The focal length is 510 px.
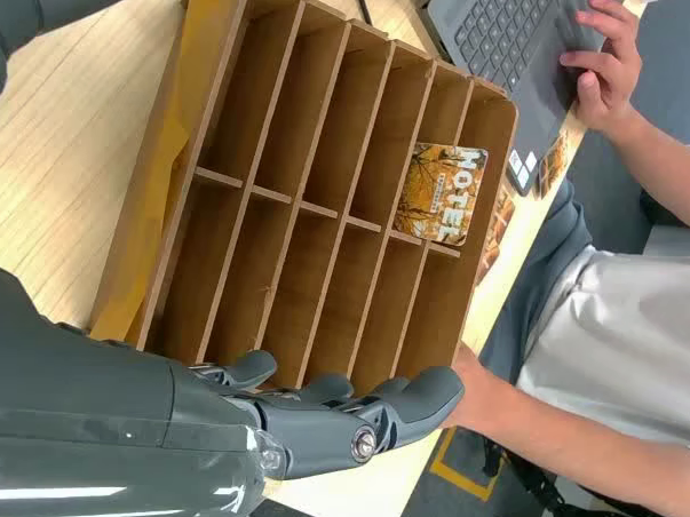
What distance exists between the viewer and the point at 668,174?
0.642m

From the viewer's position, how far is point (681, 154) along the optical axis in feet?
2.093

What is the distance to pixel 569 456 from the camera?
0.518 m

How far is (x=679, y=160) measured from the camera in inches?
25.09

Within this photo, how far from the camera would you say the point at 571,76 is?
0.585 meters

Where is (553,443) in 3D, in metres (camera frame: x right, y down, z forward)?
(0.208, 0.184, 0.513)

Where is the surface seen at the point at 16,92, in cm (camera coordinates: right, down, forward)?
(-17.4, -8.8, 26.5)

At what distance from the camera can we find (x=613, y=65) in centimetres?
54.7

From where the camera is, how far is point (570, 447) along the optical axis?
20.36 inches

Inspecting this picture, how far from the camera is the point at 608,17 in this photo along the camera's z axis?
533 mm

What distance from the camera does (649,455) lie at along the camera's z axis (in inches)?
21.04
